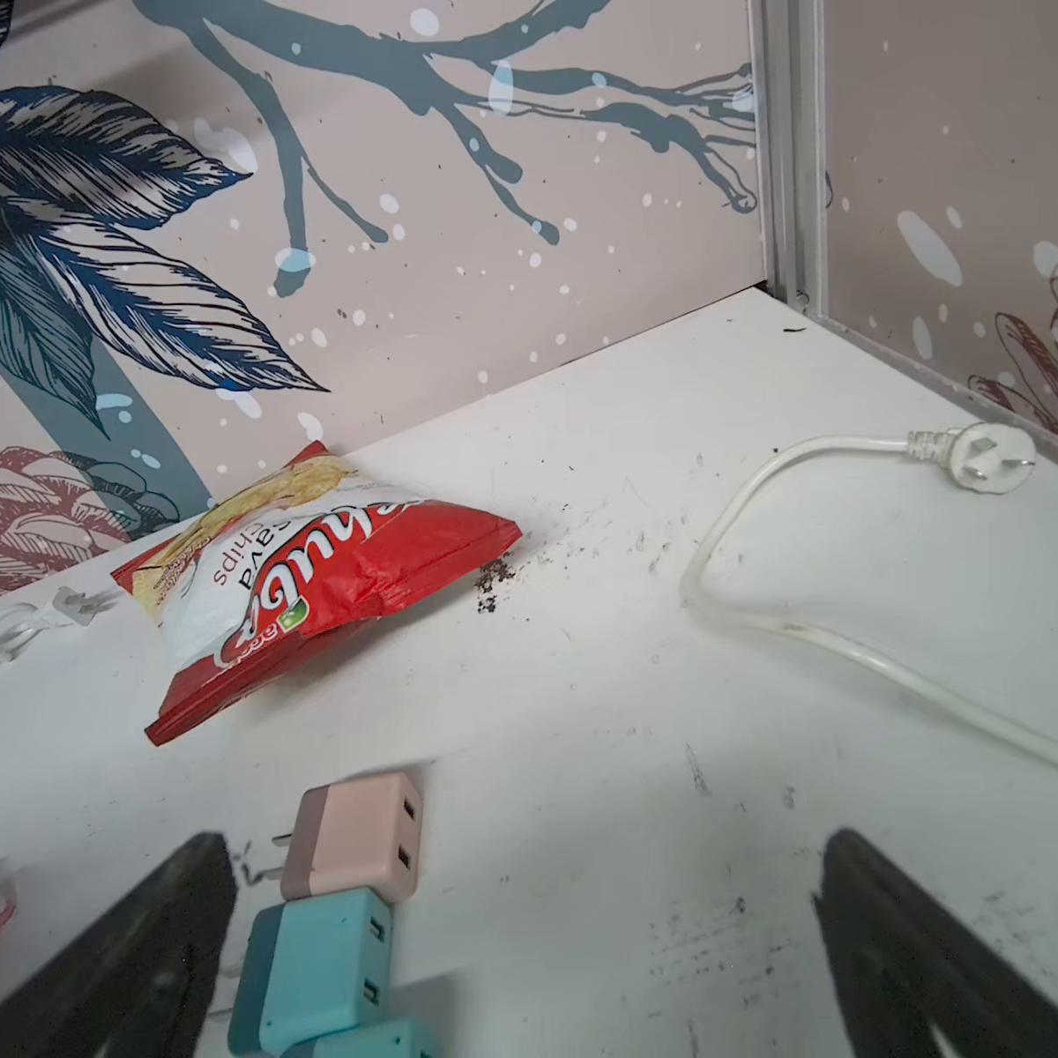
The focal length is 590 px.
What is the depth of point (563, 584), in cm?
33.0
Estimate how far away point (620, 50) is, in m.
0.45
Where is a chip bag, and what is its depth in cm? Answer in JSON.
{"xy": [325, 548], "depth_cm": 32.0}
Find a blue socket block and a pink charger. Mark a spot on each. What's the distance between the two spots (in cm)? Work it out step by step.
Blue socket block: pixel (313, 989), depth: about 19.3 cm
Pink charger: pixel (354, 843), depth: about 22.6 cm
Difference across the image: about 2.8 cm
Depth difference = 22.6 - 19.3 = 3.3 cm
Total distance = sqrt(difference across the image^2 + depth difference^2) = sqrt(2.8^2 + 3.3^2) = 4.3 cm
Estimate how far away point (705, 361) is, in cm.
45.6
